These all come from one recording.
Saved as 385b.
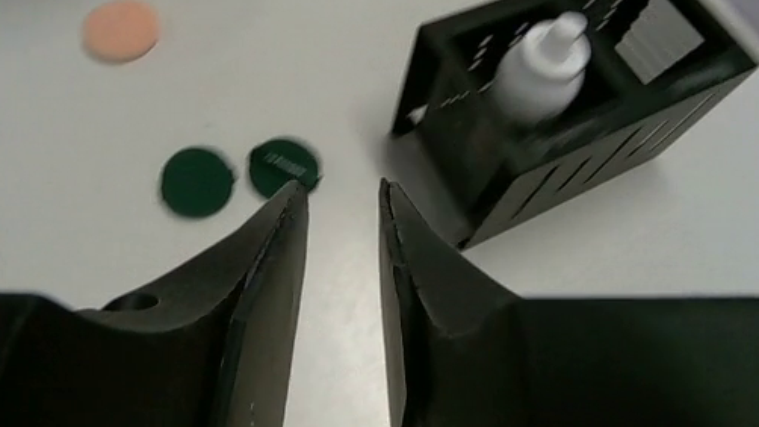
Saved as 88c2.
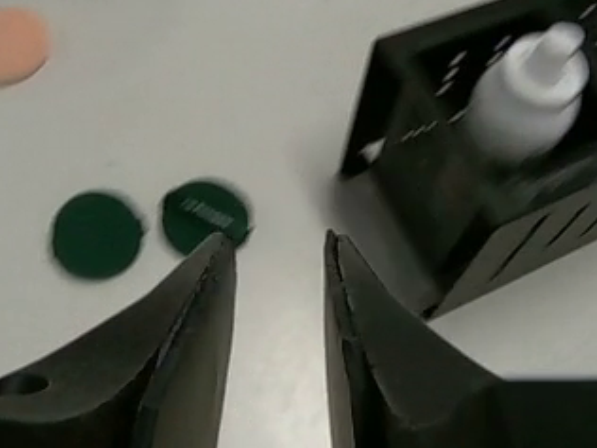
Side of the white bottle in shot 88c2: right.
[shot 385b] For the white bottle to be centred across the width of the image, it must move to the left.
